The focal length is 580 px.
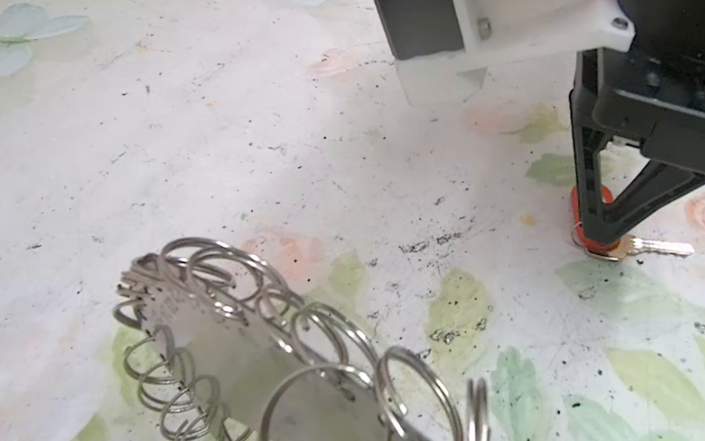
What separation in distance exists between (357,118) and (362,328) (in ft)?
0.500

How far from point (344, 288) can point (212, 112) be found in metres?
0.173

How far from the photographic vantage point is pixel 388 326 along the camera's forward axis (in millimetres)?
265

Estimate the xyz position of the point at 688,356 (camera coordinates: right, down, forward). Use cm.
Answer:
(14.2, 5.4, 22.7)

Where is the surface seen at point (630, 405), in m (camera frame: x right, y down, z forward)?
(0.111, 0.070, 0.218)

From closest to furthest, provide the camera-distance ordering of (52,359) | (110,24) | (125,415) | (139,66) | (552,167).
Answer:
1. (125,415)
2. (52,359)
3. (552,167)
4. (139,66)
5. (110,24)

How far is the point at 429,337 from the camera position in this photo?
0.845 ft

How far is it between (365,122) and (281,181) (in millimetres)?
66

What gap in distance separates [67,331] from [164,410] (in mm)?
75

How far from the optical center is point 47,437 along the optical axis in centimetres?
26.0

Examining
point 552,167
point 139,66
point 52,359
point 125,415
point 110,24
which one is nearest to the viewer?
point 125,415

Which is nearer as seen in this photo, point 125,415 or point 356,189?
point 125,415

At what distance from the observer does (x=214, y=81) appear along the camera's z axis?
0.429 metres

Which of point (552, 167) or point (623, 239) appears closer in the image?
point (623, 239)

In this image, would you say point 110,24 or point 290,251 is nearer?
point 290,251

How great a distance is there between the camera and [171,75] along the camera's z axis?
441 mm

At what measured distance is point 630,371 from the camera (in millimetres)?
228

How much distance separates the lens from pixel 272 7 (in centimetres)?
49.9

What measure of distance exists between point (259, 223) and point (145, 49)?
0.217m

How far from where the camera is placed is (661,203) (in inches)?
9.01

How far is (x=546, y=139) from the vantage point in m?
0.335

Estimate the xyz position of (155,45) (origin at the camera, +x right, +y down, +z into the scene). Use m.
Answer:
(-0.140, -0.123, 0.473)

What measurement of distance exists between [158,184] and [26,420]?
132mm
